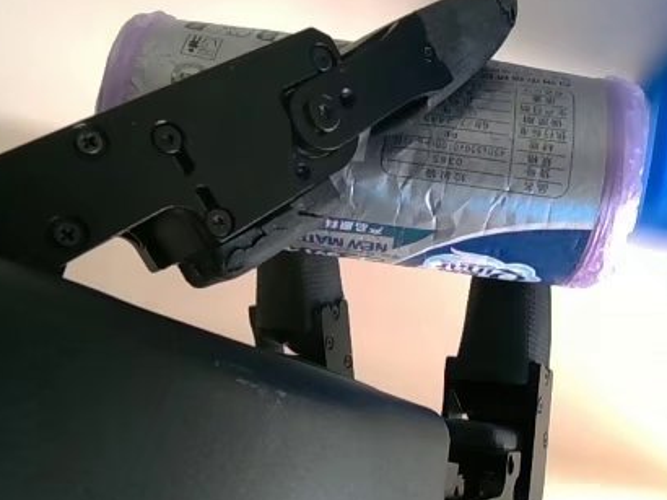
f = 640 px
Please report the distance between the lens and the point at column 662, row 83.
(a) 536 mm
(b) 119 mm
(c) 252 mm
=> c
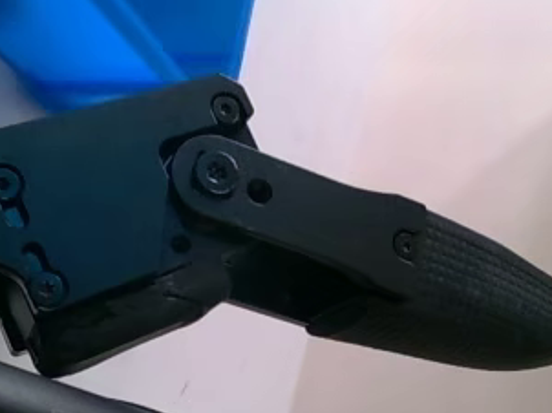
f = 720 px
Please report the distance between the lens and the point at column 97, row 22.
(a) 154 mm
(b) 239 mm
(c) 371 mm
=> b
